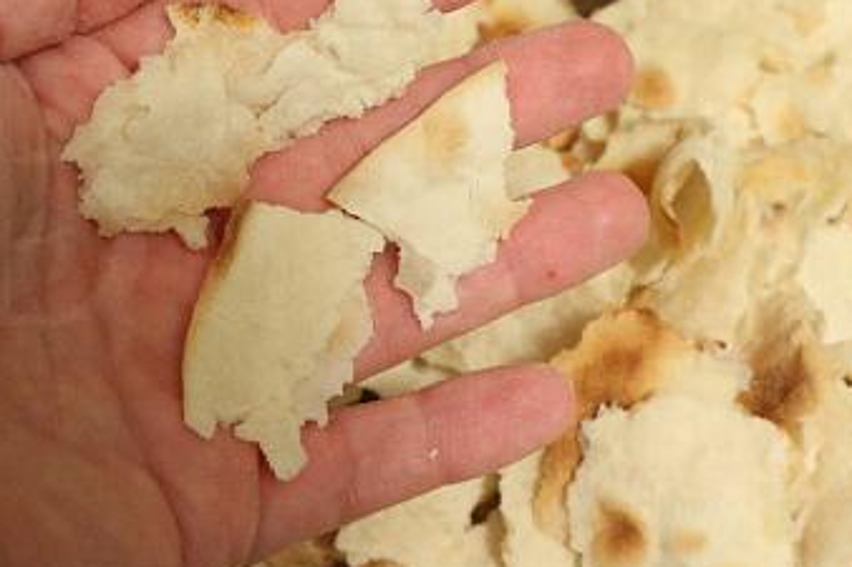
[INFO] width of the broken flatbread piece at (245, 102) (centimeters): 2.6
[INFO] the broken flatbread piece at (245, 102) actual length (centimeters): 6.2
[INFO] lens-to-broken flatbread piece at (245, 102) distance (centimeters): 36.1
